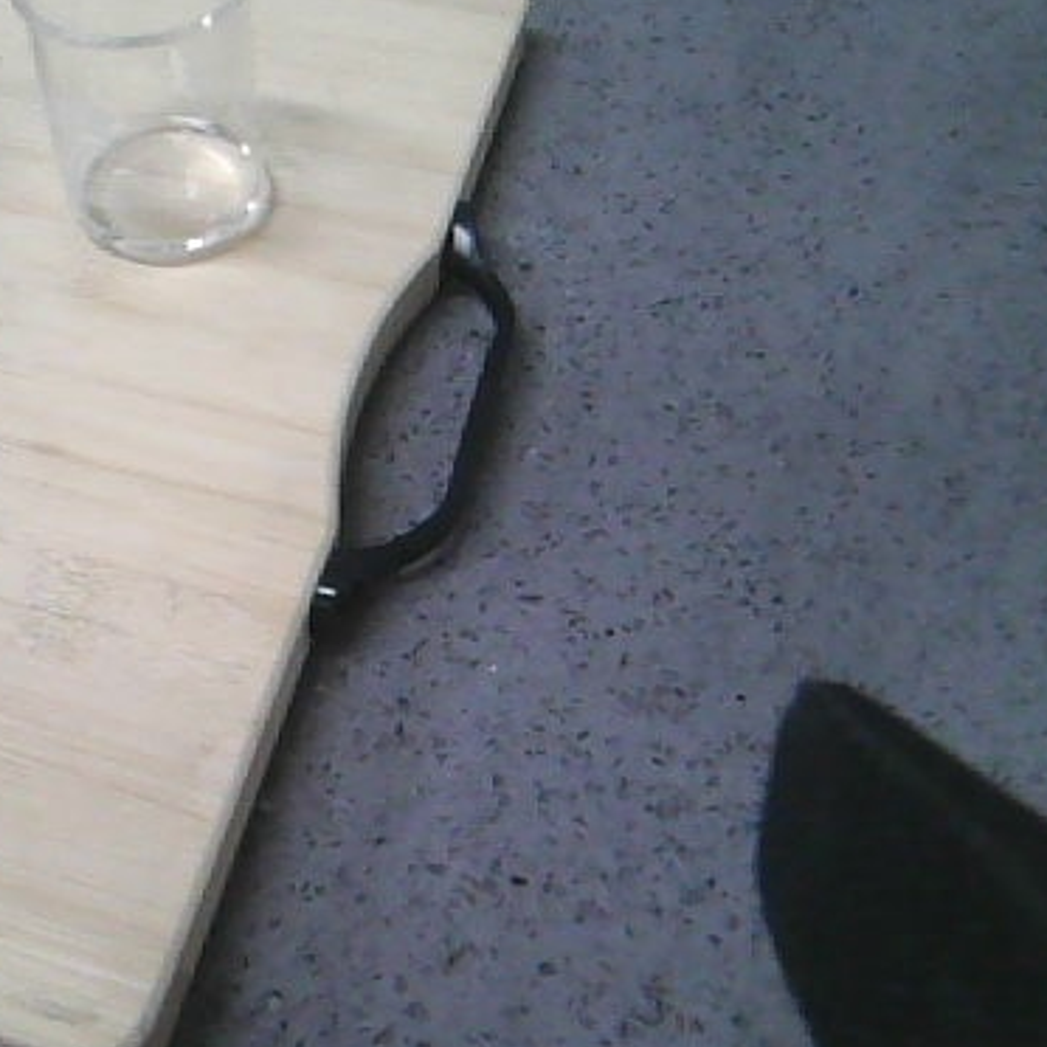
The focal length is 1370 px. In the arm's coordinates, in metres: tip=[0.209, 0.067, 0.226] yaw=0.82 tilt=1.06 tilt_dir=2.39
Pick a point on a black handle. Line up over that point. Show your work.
Black handle: at (353, 572)
Spot straight below the gripper: below the image
Offset right in the image ≈ 0.005 m
Offset up in the image ≈ 0.088 m
Image right, in the arm's axes = (cos(yaw), sin(yaw)) = (cos(0.82), sin(0.82)) = (0.682, 0.731)
Image up, in the arm's axes = (-sin(yaw), cos(yaw)) = (-0.731, 0.682)
Move = offset right × image right + offset up × image up = 0.005 × (0.682, 0.731) + 0.088 × (-0.731, 0.682) = (-0.061, 0.064) m
Target = tip + move = (0.209, 0.067) + (-0.061, 0.064) = (0.148, 0.131) m
Distance to move = √((-0.061)² + 0.064²) = 0.088 m
Lined up to begin with (within 0.02 m)? 0.088 ≥ 0.02, so no
